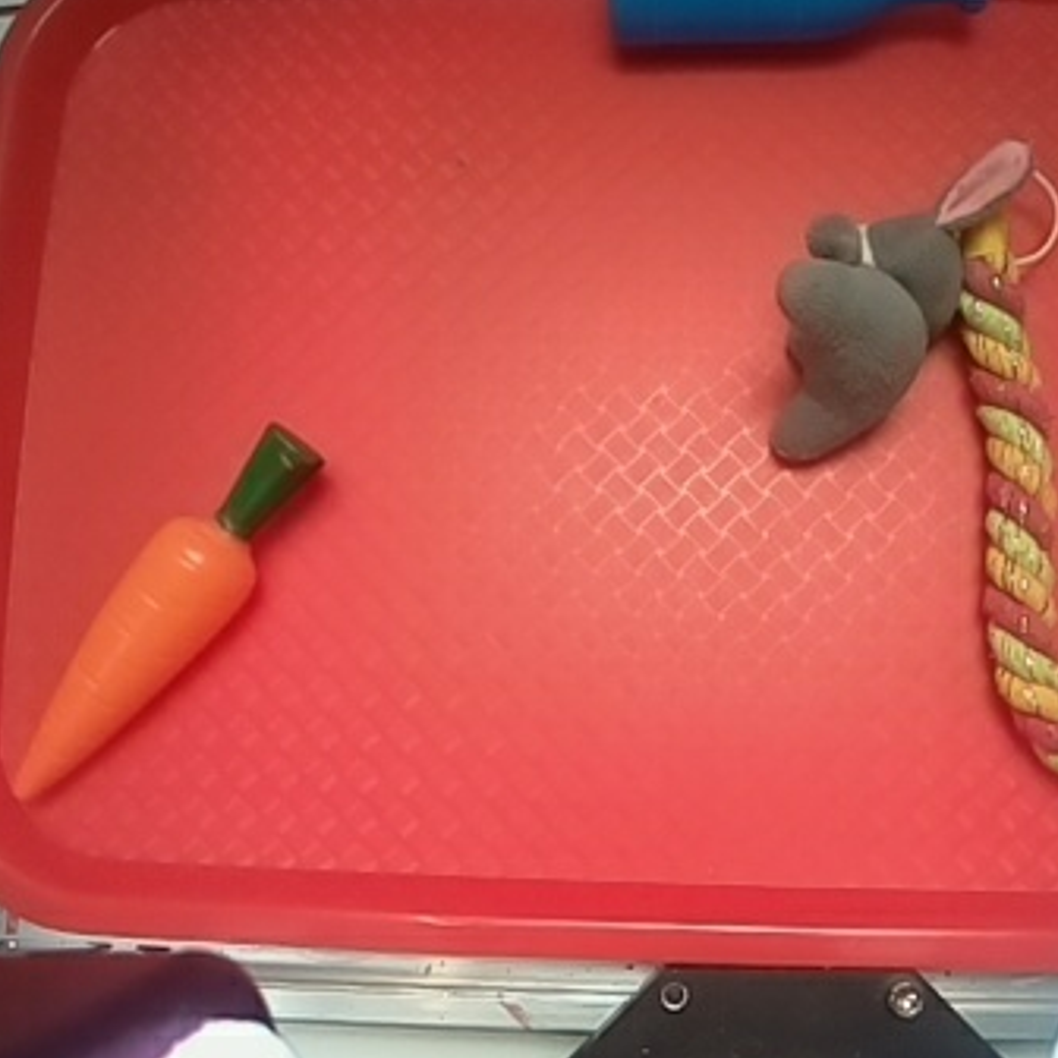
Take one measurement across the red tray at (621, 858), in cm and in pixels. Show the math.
Actual size ≈ 29.6 cm
Edge pixels: (658, 958), (679, 64)
Size in the image = sqrt((679 - 658)^2 + (958 - 64)^2) = 894 px
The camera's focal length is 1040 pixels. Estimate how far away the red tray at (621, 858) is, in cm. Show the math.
Distance from the camera = focal length * actual size / size in the image = 1040 * 29.6 / 894 = 34.4 cm
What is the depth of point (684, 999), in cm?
30.8
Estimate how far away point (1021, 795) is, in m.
0.33
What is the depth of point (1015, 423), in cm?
32.8
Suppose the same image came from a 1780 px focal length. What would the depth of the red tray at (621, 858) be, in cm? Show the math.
Distance from the camera = focal length * actual size / size in the image = 1780 * 29.6 / 894 = 58.9 cm
